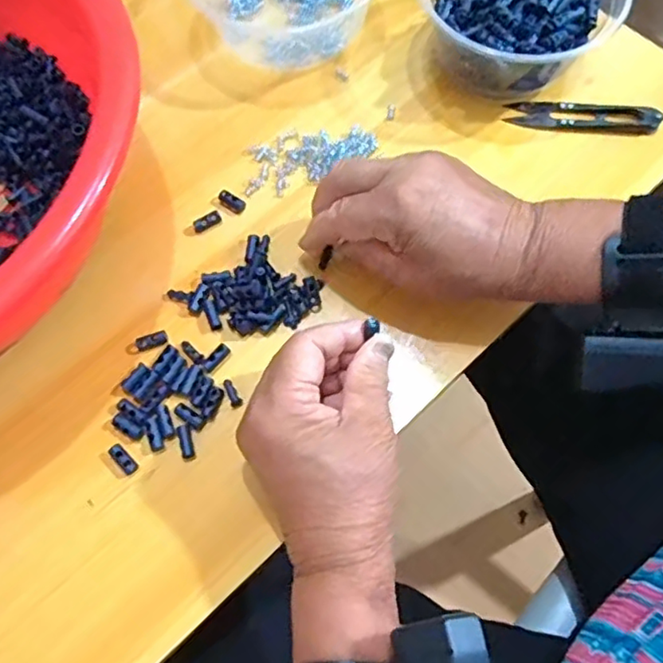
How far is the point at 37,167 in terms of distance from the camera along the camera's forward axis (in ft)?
1.31

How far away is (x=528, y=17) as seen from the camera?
1.275 feet

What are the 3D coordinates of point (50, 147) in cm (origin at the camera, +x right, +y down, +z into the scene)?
(-18.4, -12.0, 39.7)

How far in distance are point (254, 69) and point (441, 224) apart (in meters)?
0.22

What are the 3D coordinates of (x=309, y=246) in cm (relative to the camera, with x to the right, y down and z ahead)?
(-1.4, -5.2, 37.5)

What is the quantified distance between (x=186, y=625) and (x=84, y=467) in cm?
10.4

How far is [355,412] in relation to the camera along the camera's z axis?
0.950ft

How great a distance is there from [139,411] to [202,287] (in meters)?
0.08

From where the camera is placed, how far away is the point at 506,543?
0.80 m

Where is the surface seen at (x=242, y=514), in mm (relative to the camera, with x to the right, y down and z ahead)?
(-49, 100, 332)

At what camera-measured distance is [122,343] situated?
371 mm

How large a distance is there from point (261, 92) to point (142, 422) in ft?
0.81

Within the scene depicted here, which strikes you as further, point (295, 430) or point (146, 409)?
point (146, 409)

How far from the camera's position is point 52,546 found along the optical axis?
1.079 feet

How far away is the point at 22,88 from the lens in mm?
399

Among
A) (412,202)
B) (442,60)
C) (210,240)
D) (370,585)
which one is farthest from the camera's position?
(442,60)

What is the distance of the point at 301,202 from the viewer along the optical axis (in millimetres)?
403

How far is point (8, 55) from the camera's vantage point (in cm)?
40.9

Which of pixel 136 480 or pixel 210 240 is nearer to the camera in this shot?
pixel 136 480

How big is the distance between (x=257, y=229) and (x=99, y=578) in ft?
0.74

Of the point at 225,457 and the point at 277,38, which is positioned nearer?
the point at 225,457

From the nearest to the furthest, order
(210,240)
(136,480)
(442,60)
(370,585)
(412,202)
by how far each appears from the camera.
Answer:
(370,585) < (412,202) < (136,480) < (210,240) < (442,60)

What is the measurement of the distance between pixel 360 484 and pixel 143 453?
0.456ft
